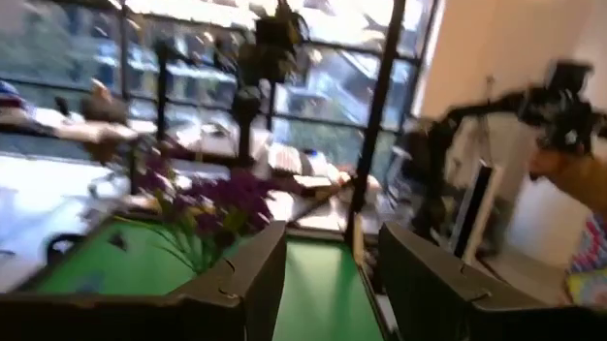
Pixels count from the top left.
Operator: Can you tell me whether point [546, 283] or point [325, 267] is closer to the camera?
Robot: point [325, 267]
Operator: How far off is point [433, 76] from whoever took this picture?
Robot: about 3.26 metres
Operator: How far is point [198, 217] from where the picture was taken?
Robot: about 0.46 metres
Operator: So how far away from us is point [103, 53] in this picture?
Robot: about 3.01 metres
